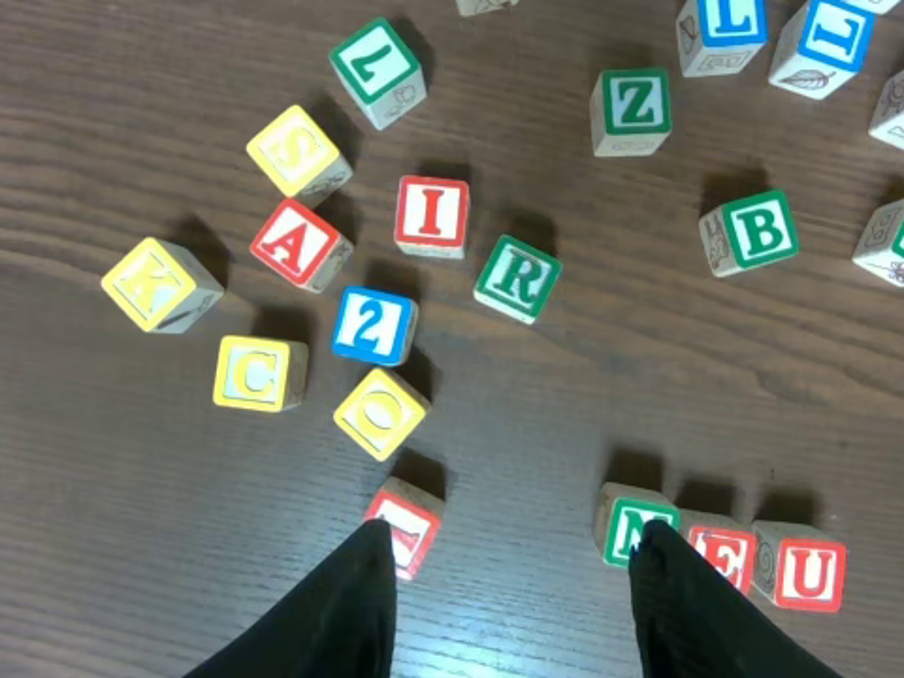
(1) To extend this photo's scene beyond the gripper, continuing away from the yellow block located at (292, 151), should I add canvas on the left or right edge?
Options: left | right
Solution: right
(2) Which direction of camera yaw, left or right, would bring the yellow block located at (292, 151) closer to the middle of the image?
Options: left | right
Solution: left
